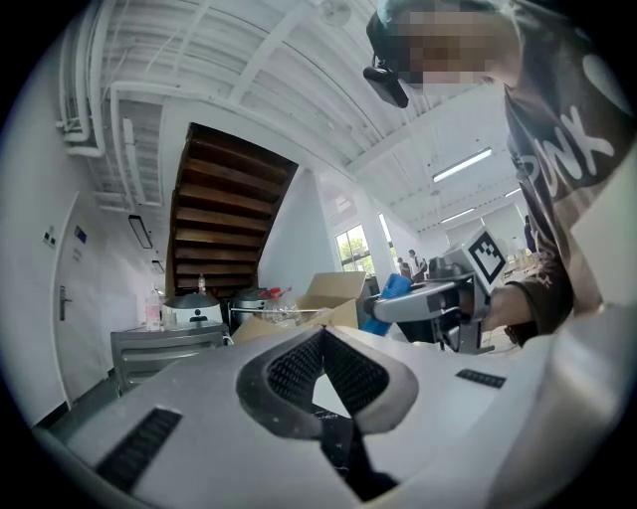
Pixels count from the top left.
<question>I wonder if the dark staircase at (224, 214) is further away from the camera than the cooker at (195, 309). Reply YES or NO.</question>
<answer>YES</answer>
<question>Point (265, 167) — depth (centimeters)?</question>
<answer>153.8</answer>
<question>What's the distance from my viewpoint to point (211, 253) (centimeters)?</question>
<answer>180.8</answer>
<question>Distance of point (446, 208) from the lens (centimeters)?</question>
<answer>384.9</answer>
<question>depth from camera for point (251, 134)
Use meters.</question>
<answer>1.091</answer>
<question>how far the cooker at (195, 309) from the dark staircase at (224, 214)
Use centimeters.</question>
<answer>117.6</answer>
